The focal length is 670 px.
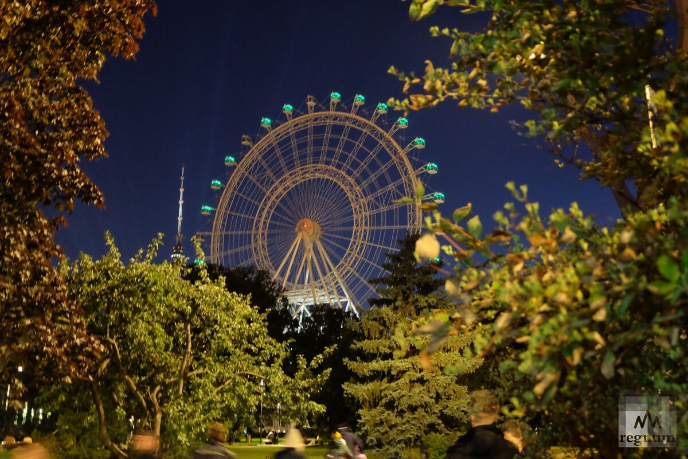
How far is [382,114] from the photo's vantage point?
3775 cm

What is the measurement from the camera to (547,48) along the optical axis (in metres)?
2.70

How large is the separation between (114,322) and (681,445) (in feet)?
44.1

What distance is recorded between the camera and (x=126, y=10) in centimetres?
996

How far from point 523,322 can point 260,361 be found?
14.3m

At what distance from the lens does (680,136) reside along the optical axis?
2.04m

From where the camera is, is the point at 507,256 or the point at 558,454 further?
the point at 558,454

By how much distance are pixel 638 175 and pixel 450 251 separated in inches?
38.0

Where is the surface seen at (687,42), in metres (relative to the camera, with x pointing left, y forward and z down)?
(-1.92, 3.76, -1.04)

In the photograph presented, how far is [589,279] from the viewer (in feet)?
6.60

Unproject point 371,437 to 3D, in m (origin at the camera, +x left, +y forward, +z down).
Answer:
(-0.91, 22.50, 6.95)

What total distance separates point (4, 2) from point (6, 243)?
9.97 feet

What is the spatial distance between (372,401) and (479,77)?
69.8ft

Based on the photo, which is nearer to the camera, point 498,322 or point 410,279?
point 498,322

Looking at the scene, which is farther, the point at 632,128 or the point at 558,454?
the point at 558,454

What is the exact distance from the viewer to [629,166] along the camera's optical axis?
291 cm

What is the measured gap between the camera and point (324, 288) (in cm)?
3662

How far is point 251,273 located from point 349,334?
12.8 metres

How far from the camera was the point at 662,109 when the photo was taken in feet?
7.64

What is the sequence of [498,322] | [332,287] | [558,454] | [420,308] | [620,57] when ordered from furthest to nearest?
[332,287] > [420,308] > [558,454] > [620,57] > [498,322]

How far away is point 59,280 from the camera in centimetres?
978

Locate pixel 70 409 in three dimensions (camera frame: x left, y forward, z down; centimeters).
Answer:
(605, 1487, 398)

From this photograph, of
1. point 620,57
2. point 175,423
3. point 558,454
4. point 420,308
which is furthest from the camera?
point 420,308
